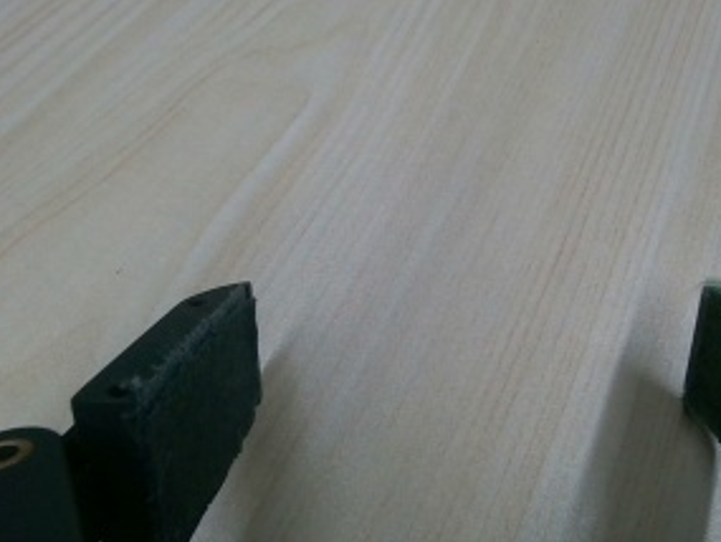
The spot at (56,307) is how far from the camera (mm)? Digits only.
118
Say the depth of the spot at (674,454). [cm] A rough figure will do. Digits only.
9
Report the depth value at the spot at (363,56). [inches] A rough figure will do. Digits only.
6
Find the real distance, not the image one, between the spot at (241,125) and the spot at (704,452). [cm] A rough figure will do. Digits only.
12
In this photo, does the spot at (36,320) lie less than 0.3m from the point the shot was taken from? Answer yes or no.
yes
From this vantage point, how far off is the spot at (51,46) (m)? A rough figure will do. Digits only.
0.16
